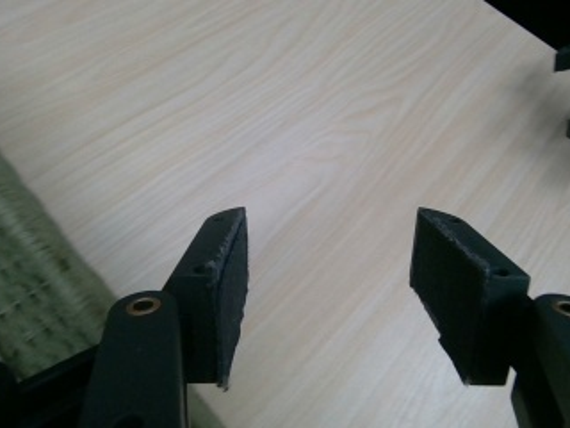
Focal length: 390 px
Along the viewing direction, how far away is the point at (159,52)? Around 337 mm
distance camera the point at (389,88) Around 362 mm
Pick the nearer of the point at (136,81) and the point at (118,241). The point at (118,241)
